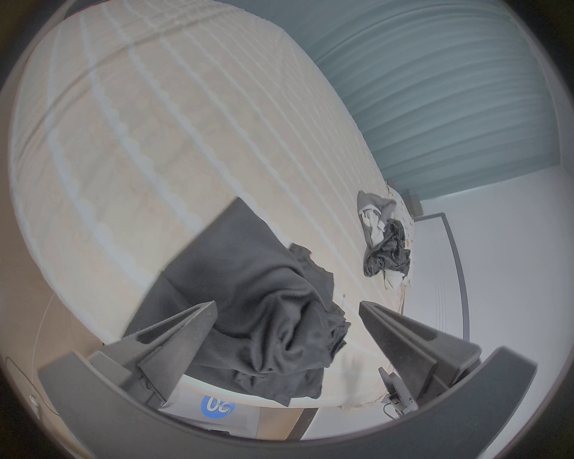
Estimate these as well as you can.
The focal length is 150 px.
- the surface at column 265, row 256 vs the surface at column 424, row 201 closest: surface at column 265, row 256
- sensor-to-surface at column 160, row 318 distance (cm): 10.2
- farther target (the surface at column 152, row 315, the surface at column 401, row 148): surface at column 401, row 148
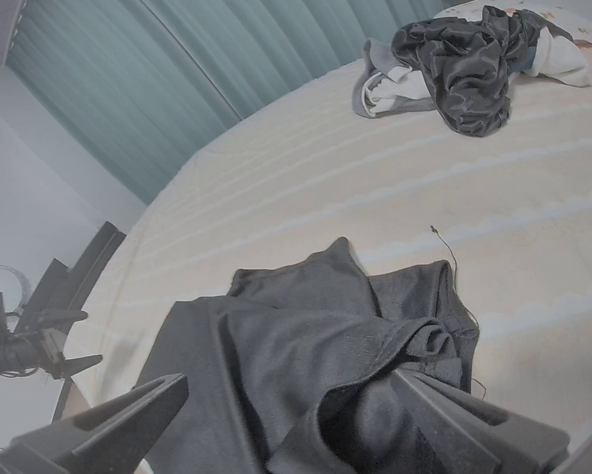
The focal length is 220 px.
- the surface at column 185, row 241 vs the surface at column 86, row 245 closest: surface at column 185, row 241
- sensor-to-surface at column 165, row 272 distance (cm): 39.3
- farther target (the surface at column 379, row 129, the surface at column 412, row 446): surface at column 379, row 129
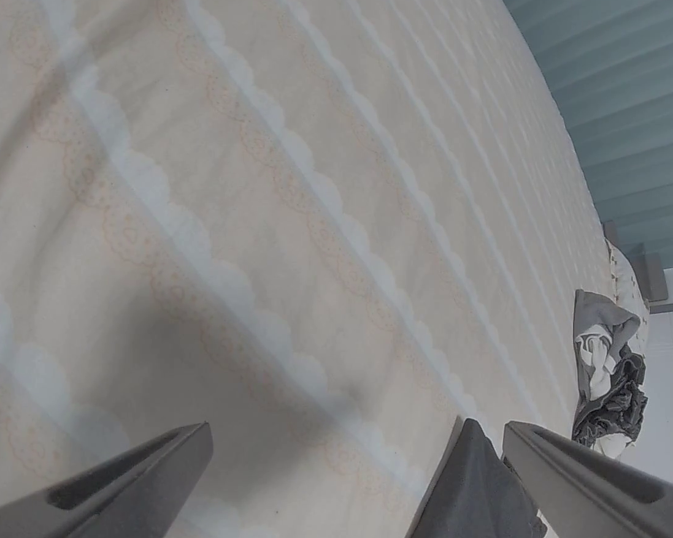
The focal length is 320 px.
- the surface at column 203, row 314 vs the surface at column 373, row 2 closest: surface at column 203, row 314
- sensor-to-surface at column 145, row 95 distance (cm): 11.8
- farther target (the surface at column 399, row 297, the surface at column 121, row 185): surface at column 399, row 297
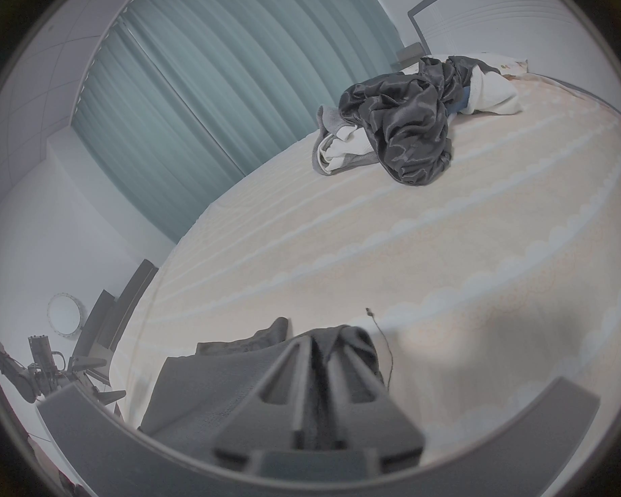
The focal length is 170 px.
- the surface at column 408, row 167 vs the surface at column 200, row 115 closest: surface at column 408, row 167
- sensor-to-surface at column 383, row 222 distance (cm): 17.1
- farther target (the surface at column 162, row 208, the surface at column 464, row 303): surface at column 162, row 208
